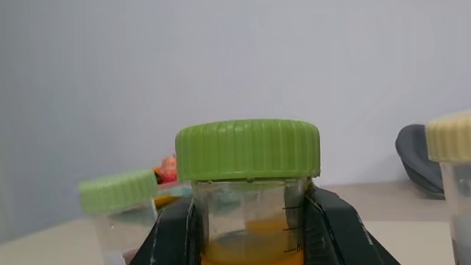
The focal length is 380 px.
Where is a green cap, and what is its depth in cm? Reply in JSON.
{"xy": [242, 148], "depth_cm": 7.6}
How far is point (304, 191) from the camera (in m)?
0.087
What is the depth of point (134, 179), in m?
0.160
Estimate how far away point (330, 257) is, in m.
0.070
